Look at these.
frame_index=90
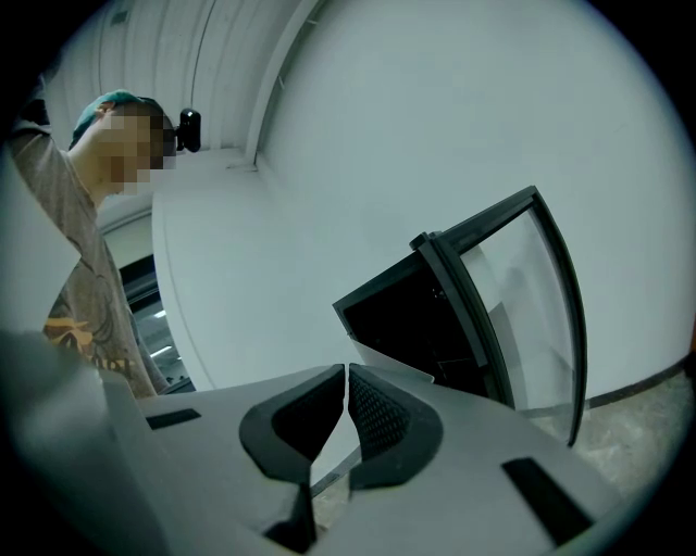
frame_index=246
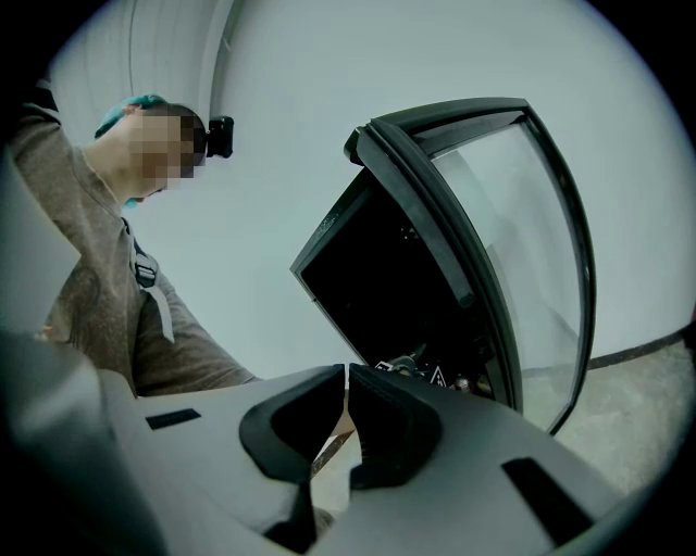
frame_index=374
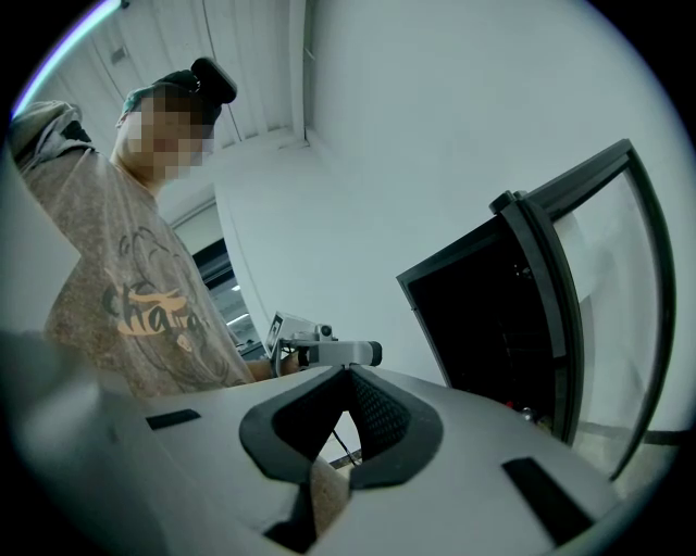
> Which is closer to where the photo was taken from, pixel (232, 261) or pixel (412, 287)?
pixel (412, 287)
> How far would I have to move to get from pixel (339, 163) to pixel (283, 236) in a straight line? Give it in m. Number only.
0.731
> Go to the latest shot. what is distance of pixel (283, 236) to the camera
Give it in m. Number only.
1.095
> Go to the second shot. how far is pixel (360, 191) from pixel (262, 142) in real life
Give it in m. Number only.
1.078
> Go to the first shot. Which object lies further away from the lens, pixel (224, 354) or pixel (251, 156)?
pixel (251, 156)
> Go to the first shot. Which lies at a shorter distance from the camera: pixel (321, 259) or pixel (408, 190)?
pixel (408, 190)
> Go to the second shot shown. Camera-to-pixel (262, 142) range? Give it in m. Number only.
0.758
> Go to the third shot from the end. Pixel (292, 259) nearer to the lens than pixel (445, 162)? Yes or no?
No
